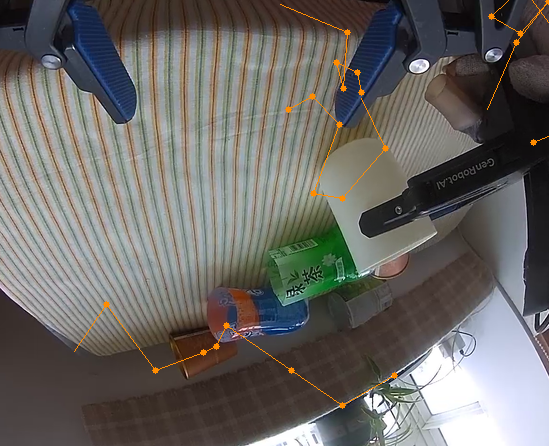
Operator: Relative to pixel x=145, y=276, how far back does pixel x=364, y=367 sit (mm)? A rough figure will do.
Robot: around 185 mm
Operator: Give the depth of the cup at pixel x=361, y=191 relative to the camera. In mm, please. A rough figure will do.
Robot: around 208 mm
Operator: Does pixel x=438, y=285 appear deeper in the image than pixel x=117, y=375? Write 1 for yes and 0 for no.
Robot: 1
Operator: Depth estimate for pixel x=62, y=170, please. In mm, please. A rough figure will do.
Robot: around 151 mm
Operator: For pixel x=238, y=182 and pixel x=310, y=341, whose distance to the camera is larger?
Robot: pixel x=310, y=341
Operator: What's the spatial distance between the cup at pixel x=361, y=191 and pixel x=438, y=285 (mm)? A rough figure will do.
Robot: around 501 mm
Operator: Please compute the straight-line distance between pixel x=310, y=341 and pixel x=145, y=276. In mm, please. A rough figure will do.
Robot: around 327 mm
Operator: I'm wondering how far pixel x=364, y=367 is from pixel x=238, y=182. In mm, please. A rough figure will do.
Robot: around 407 mm
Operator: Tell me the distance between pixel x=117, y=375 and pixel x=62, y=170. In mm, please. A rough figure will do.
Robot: around 399 mm
